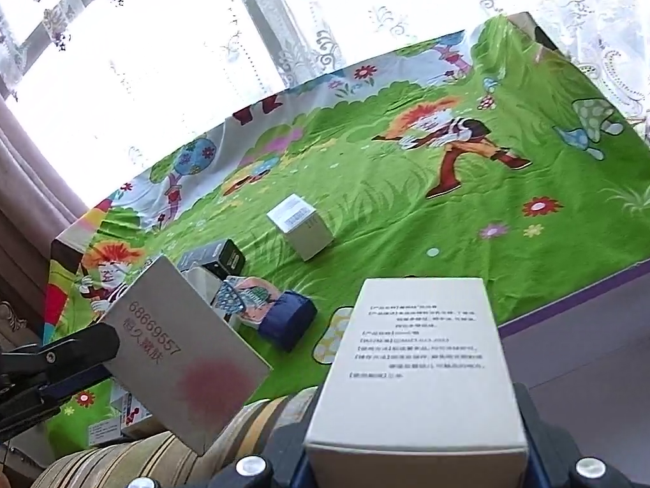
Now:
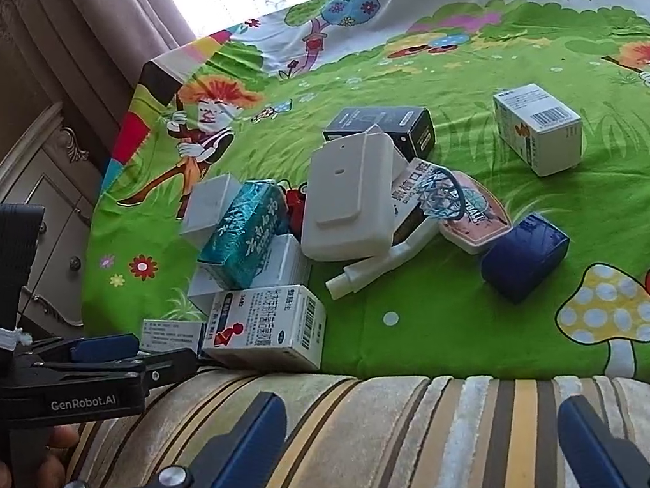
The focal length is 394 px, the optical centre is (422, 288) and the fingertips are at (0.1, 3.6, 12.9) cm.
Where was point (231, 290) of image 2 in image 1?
[130, 390]
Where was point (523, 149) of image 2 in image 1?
[293, 245]
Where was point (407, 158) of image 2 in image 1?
[221, 278]
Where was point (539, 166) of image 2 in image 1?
[301, 254]
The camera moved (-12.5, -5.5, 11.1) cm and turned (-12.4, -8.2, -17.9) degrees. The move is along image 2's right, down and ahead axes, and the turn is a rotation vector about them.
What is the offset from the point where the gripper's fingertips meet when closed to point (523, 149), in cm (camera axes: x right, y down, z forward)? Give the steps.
Same point in image 1: (293, 245)
Lens distortion: too large to triangulate
Estimated depth ≈ 27.8 cm
Right of the camera ≈ 7.6 cm
Down from the camera ≈ -10.5 cm
Offset = (right, down, depth) − fingertips = (7.6, -10.5, 27.8) − (0.1, 3.6, 12.9) = (7.5, -14.1, 14.9) cm
Between the fingers? no
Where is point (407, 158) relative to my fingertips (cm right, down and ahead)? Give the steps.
Same point in image 1: (221, 278)
Lens distortion: too large to triangulate
Estimated depth ≈ 29.9 cm
Right of the camera ≈ -1.2 cm
Down from the camera ≈ -10.2 cm
Offset = (right, down, depth) − fingertips = (-1.2, -10.2, 29.9) − (0.1, 3.6, 12.9) = (-1.3, -13.8, 17.0) cm
Between the fingers? no
